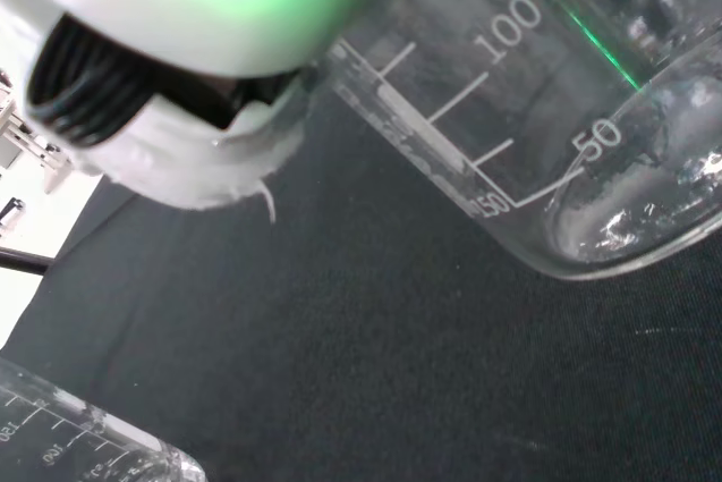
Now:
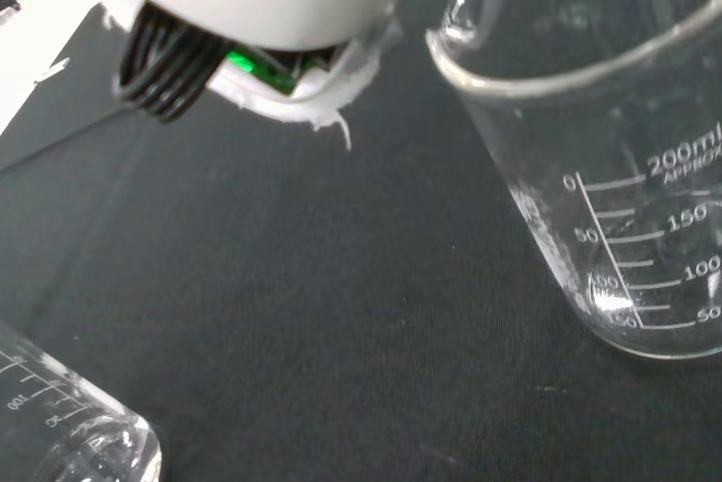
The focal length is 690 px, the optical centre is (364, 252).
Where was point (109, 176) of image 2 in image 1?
[168, 223]
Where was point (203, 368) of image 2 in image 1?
[251, 390]
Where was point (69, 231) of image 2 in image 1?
[133, 284]
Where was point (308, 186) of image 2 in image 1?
[350, 178]
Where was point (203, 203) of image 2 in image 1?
[250, 224]
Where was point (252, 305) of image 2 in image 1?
[298, 313]
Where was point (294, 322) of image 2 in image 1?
[341, 321]
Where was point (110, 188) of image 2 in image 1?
[169, 234]
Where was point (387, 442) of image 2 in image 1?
[452, 437]
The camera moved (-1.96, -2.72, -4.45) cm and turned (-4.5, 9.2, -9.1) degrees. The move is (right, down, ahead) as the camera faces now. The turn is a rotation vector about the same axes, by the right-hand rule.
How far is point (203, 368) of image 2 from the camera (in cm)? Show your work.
Same point in image 1: (251, 390)
Lens distortion: small
Without the rotation = (251, 390) rotated by (4.5, -9.2, 9.1) degrees = (118, 310)
Parallax in x = 118 - 203 = -85 px
Pixels from centre = 118 - 364 = -246 px
Depth = (focal length * move right - pixels from centre * move ahead) / parallax = (690 * (-1.96) - (-246) * (-4.45)) / (-85) = (-1352.4 - 1094.7) / (-85) = -2447.1 / (-85) = 28.8 cm
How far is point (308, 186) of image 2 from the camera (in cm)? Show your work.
Same point in image 1: (350, 178)
Lens distortion: small
Without the rotation = (350, 178) rotated by (4.5, -9.2, 9.1) degrees = (254, 111)
Parallax in y = 111 - 186 = -75 px
Pixels from centre = 111 - 252 = -141 px
Depth = (focal length * move down - pixels from centre * move ahead) / parallax = (690 * (-2.72) - (-141) * (-4.45)) / (-75) = (-1876.8 - 627.45) / (-75) = -2504.25 / (-75) = 33.4 cm
